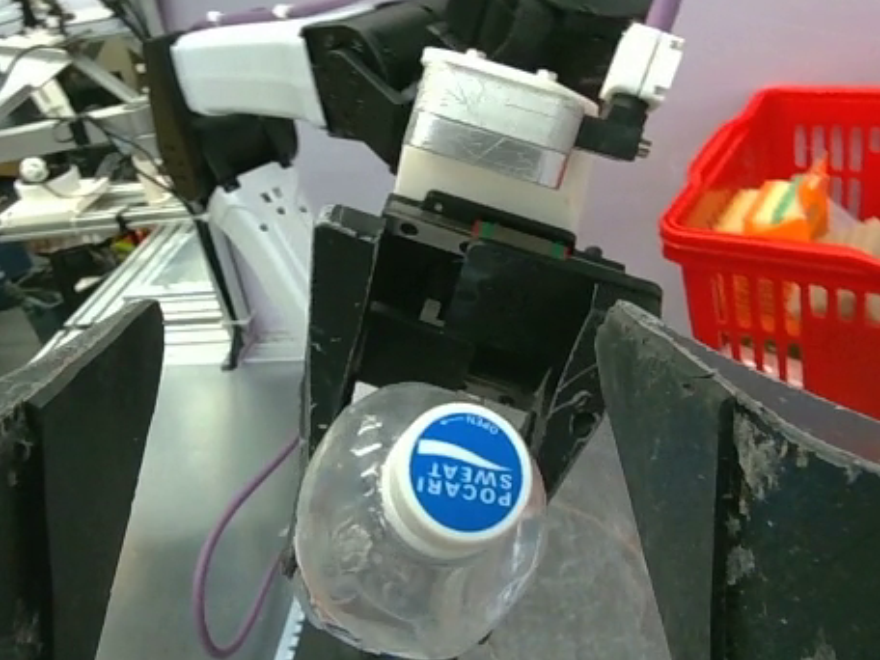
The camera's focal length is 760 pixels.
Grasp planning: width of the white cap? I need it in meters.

0.034

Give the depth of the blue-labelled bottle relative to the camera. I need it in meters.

0.155

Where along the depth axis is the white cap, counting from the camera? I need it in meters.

0.157

